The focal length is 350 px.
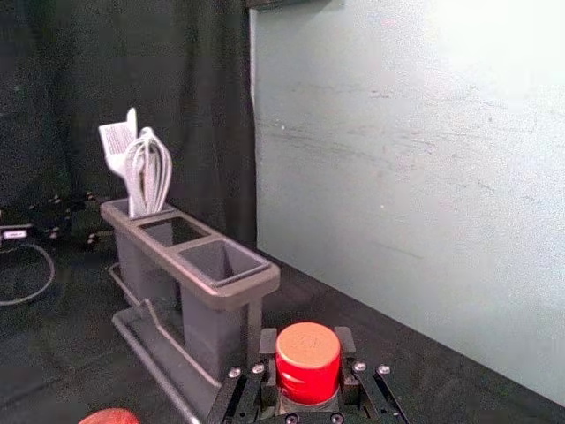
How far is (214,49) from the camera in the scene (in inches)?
36.47

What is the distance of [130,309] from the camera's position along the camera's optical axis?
437mm

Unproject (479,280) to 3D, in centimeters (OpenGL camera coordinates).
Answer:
(39.6, -13.5, -69.1)

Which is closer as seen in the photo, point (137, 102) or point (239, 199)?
point (137, 102)

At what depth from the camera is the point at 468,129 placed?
634 mm

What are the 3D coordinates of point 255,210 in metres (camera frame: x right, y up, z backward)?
(-0.087, 0.007, -1.145)

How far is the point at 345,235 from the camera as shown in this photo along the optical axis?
909mm

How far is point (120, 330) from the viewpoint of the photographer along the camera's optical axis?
0.403m

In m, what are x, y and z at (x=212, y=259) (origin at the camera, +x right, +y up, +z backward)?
(-0.061, -0.041, -0.305)

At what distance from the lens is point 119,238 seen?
37.7 cm

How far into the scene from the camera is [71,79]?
0.781m

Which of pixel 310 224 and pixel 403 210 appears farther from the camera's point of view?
pixel 310 224

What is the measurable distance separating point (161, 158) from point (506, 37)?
576 mm

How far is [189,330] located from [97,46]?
773 millimetres

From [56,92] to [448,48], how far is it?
2.687 ft

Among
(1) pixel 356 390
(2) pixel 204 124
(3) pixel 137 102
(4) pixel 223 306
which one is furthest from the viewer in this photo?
(2) pixel 204 124

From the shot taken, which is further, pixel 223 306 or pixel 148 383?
pixel 148 383

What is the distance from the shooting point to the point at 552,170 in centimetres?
55.9

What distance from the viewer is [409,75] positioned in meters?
0.686

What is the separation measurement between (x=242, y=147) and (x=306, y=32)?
36.2cm

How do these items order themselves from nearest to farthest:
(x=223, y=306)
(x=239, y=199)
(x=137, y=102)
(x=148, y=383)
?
1. (x=223, y=306)
2. (x=148, y=383)
3. (x=137, y=102)
4. (x=239, y=199)

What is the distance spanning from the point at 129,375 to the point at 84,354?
6.9 centimetres

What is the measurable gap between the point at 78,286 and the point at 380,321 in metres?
0.436
